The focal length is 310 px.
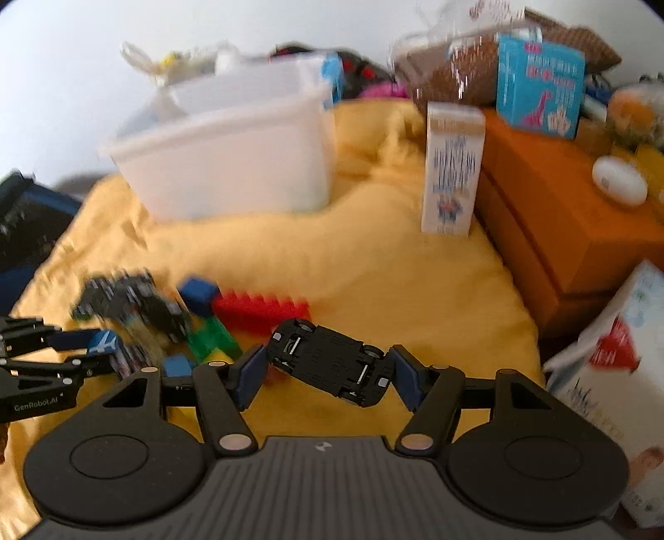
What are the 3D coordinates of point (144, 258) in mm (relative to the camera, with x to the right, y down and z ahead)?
(-211, -20, 314)

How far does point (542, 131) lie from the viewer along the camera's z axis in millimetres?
235

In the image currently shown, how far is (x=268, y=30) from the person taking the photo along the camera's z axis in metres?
0.50

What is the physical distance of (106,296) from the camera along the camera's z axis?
0.26m

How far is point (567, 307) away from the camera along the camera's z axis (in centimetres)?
16.5

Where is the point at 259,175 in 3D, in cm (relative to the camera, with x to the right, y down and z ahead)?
(-6.7, -10.1, 29.3)

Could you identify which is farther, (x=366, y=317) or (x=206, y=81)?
(x=206, y=81)

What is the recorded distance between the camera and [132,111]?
2.085ft

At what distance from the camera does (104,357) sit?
6.90 inches

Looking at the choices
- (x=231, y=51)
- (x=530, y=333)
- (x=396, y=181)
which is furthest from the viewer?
(x=231, y=51)

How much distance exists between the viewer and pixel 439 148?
0.752 feet

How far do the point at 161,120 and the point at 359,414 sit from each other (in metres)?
0.44

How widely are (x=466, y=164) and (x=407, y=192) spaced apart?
0.328 ft

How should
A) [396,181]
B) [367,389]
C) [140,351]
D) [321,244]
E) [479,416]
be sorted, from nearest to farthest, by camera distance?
[367,389]
[479,416]
[140,351]
[321,244]
[396,181]

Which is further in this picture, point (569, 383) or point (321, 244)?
point (321, 244)

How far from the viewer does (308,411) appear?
0.18 meters

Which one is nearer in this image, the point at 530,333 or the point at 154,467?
the point at 154,467

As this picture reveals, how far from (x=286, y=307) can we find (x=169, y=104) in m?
0.37

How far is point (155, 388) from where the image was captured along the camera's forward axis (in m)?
0.07

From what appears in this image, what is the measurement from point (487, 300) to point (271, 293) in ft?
0.56

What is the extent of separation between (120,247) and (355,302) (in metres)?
0.30

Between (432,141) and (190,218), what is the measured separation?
0.28 metres

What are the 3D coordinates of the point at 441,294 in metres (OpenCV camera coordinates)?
(0.086, 0.014, 0.220)
